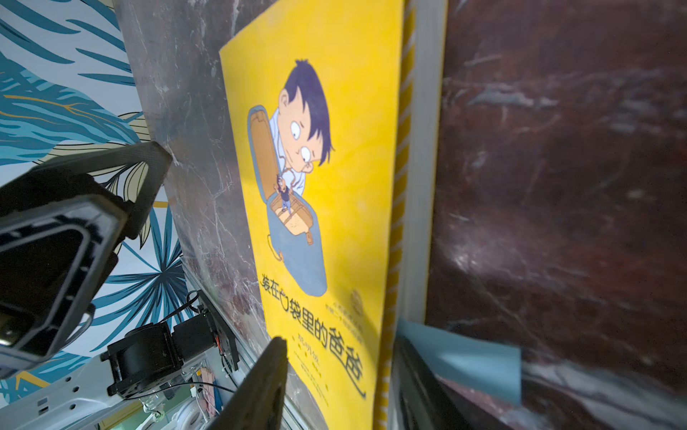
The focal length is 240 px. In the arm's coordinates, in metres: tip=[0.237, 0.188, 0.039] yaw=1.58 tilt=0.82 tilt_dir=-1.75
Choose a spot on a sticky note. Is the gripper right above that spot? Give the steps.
Sticky note: pixel (465, 358)
Spot straight below the gripper: (363, 328)
Error right in the image ≈ 0.036 m
Error up in the image ≈ 0.002 m
Image right, in the arm's axes = (cos(yaw), sin(yaw)) = (cos(1.58), sin(1.58)) = (-0.009, 1.000)
Image up, in the arm's axes = (-sin(yaw), cos(yaw)) = (-1.000, -0.009)
Move = error right × image right + error up × image up = 0.036 × (-0.009, 1.000) + 0.002 × (-1.000, -0.009) = (-0.002, 0.036) m
Goal = tip + move = (0.237, 0.188) + (-0.002, 0.036) = (0.235, 0.224) m
Distance to move = √((-0.002)² + 0.036²) = 0.036 m
Lined up (within 0.02 m)? 0.036 ≥ 0.02, so no
